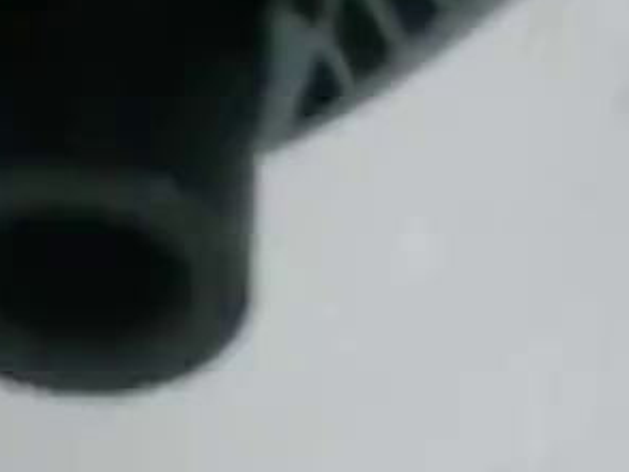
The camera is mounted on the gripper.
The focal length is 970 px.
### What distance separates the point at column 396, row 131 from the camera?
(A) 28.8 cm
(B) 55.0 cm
A

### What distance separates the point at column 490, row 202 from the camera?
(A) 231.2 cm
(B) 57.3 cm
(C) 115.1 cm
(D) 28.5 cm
D

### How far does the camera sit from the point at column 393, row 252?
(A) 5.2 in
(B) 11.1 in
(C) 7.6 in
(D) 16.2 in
B

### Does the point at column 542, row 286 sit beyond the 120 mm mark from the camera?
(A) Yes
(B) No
A

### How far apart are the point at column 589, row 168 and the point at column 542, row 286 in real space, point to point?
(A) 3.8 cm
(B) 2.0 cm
A

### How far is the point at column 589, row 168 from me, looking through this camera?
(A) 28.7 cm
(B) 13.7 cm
A

